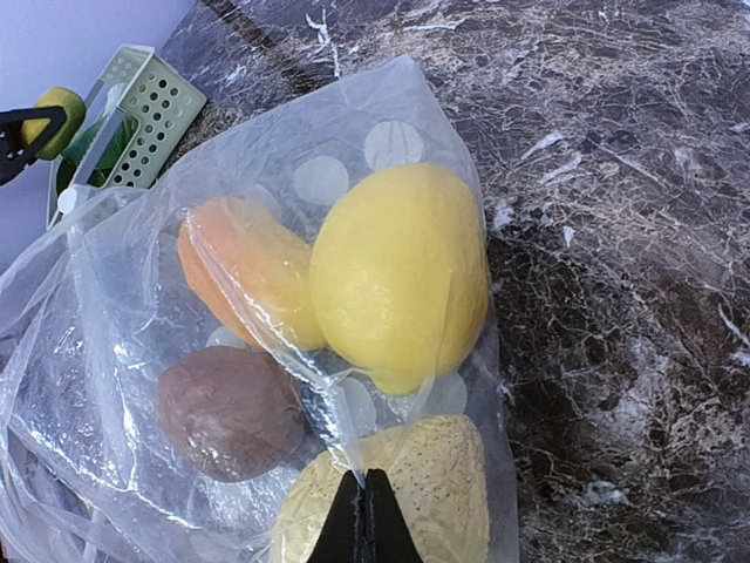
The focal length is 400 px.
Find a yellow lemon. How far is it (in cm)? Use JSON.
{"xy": [400, 258], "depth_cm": 11.8}
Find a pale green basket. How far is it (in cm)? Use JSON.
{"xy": [159, 99], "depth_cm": 32.5}
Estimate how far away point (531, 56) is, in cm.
18.2
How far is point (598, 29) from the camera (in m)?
0.164
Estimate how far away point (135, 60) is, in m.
0.475
